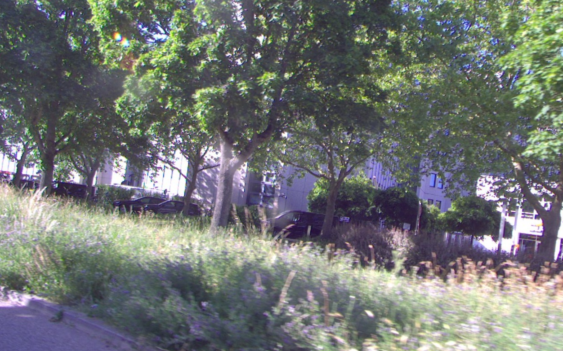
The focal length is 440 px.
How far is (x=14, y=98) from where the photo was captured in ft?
58.7

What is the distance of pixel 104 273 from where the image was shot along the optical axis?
590 cm

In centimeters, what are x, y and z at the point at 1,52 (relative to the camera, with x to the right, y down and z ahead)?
(-947, -396, 1682)

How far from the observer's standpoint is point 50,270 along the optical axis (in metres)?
5.67

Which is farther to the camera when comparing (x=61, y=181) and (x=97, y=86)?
(x=61, y=181)

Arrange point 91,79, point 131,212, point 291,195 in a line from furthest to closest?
point 291,195 → point 131,212 → point 91,79

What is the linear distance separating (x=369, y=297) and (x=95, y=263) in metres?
3.55

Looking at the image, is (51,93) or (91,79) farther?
(91,79)

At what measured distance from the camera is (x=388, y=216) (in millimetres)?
32748

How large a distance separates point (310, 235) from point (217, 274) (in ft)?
68.1

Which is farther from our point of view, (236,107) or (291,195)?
(291,195)

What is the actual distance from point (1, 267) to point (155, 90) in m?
6.58

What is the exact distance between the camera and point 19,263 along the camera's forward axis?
6.07m

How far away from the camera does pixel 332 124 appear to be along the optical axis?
43.2ft

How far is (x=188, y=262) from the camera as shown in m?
4.66

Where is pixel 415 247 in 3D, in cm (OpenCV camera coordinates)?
(510, 261, 1632)

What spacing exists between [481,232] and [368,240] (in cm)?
1616

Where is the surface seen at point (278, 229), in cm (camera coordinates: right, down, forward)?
(-12, 319, 2714)

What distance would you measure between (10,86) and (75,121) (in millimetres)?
6751

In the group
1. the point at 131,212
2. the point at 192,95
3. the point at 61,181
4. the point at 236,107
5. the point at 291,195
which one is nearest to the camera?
the point at 192,95

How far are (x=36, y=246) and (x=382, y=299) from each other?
13.9ft

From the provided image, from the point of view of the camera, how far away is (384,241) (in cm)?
1692

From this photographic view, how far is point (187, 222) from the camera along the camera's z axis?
30417 mm
